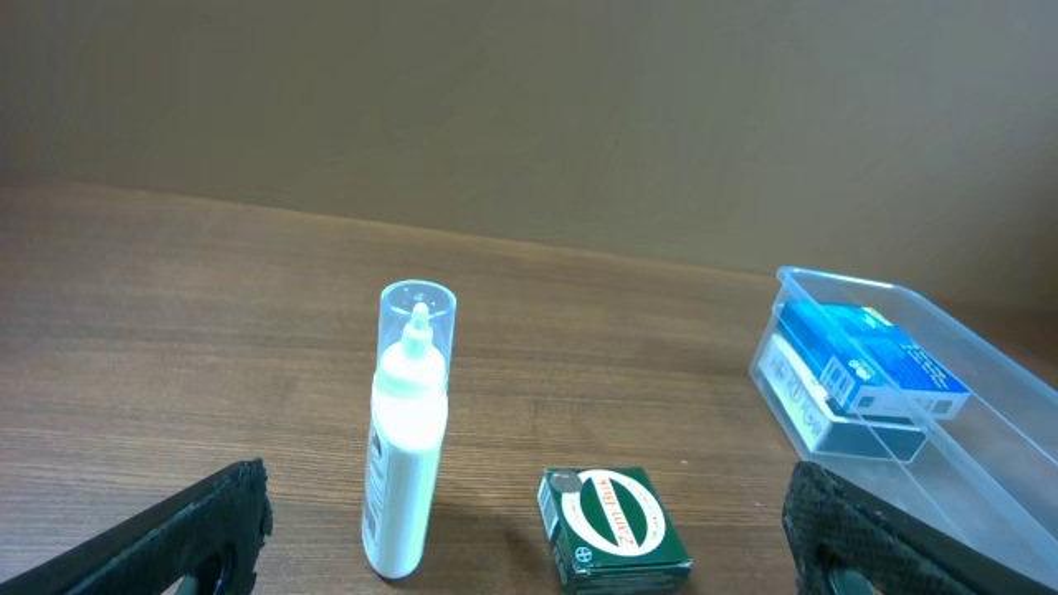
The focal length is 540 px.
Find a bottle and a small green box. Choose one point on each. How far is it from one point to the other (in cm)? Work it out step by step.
Bottle: pixel (417, 316), depth ~ 19.4 cm
Small green box: pixel (619, 552), depth ~ 26.0 cm
Difference across the image ~ 14.4 cm
Depth difference = 26.0 - 19.4 = 6.6 cm
Distance = sqrt(difference across the image**2 + depth difference**2) = sqrt(14.4**2 + 6.6**2) = 15.8 cm
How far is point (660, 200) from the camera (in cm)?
62.1
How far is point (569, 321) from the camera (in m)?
0.495
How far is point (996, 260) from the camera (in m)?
0.714
